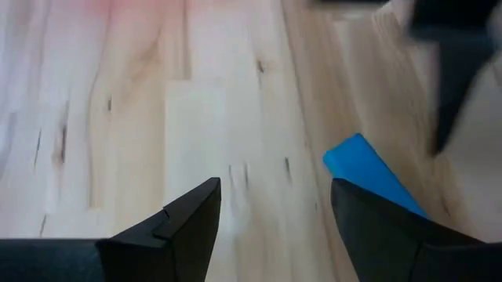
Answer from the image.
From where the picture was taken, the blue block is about 14cm away.
